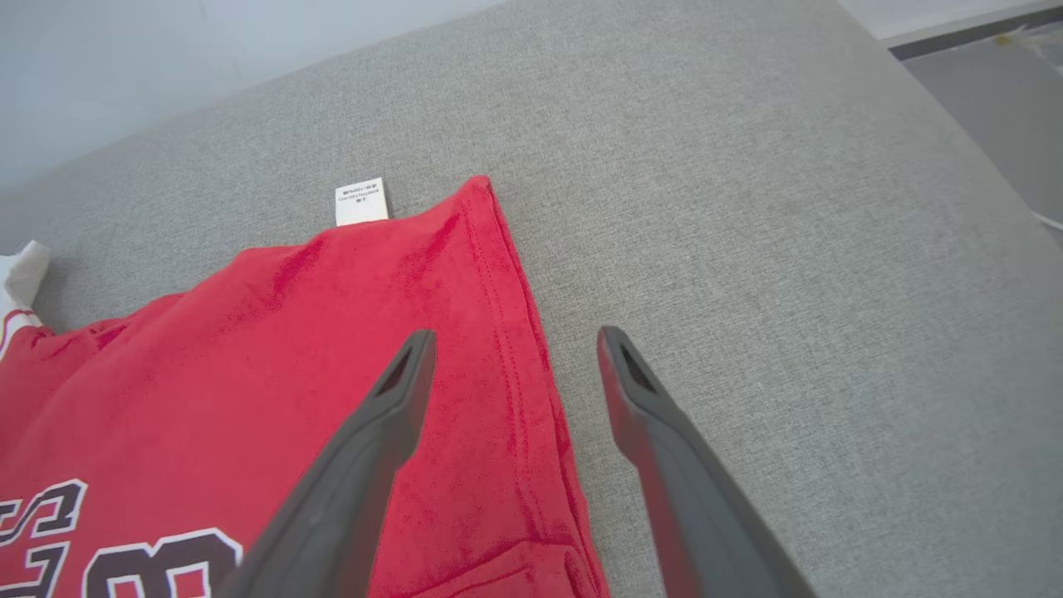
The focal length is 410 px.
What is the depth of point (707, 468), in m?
0.067
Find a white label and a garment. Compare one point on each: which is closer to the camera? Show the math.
White label: pixel (361, 202), depth ≈ 21.5 cm
Garment: pixel (250, 374), depth ≈ 19.0 cm
Compare the depths: 19.0 < 21.5
Closer: garment
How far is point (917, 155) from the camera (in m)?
0.206
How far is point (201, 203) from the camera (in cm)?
23.8
